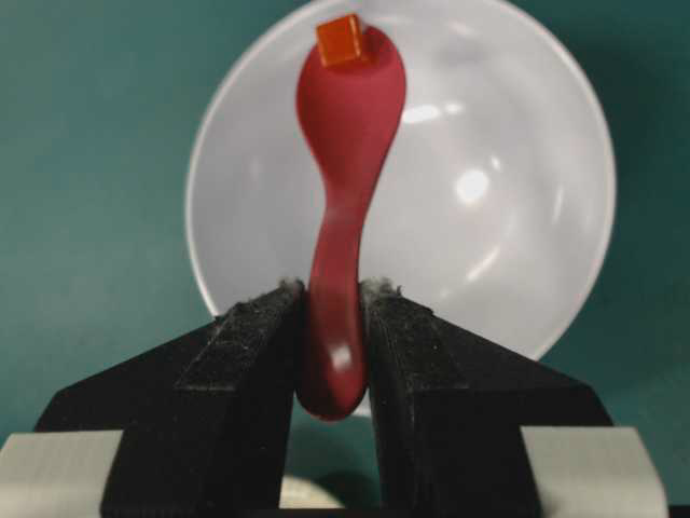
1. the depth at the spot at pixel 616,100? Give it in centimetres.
28.4 centimetres.
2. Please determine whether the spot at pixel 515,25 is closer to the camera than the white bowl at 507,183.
Yes.
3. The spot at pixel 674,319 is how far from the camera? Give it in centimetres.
27.1 centimetres.
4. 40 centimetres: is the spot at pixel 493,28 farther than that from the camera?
No.
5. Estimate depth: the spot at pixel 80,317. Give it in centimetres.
35.7 centimetres.
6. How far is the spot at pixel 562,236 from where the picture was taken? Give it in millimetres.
244 millimetres.
